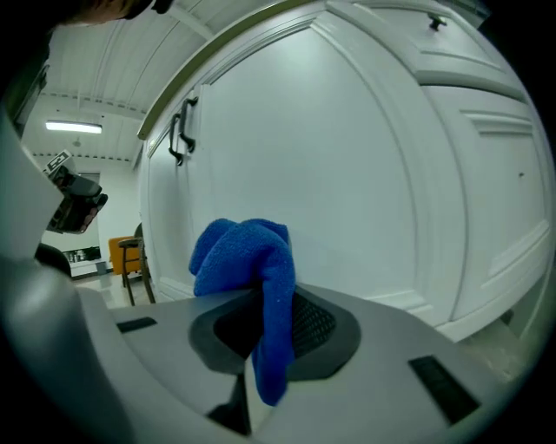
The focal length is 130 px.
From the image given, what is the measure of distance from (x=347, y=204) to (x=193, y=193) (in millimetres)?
191

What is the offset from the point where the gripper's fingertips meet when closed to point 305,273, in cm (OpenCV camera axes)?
(3.0, -0.5, 0.1)

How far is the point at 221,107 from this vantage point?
140 mm

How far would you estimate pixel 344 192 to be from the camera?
91 millimetres

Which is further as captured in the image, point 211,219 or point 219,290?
point 211,219

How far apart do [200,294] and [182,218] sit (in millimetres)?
157

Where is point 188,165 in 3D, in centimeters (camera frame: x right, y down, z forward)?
(-13.8, -8.2, 17.1)

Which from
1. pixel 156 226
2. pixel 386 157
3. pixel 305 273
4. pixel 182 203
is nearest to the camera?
pixel 386 157

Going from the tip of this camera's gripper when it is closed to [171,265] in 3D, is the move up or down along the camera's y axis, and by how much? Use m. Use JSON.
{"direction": "down", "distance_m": 0.048}

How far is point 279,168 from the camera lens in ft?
0.365

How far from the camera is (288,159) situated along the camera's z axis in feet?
0.351

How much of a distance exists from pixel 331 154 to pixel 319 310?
0.106 m

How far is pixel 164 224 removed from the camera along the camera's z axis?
22.4 cm

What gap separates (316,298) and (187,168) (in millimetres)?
232

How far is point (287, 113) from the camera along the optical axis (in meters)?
0.104

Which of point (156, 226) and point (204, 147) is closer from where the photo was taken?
point (204, 147)

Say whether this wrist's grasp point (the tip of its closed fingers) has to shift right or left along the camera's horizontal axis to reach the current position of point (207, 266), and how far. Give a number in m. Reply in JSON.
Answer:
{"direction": "left", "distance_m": 0.042}

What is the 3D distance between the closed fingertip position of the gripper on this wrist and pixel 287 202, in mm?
68

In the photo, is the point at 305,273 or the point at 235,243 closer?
the point at 235,243

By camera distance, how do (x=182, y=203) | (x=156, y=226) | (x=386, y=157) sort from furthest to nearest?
(x=156, y=226)
(x=182, y=203)
(x=386, y=157)

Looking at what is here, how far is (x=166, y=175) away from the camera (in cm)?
21.4

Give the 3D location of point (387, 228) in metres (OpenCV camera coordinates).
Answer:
(0.080, 0.007, 0.079)

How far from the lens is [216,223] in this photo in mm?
99

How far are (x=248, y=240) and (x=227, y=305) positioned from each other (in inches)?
1.62

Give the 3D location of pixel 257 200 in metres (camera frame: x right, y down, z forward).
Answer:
(-0.020, -0.017, 0.122)

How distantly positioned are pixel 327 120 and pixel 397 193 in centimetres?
8.0

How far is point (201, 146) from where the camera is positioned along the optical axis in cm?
15.7
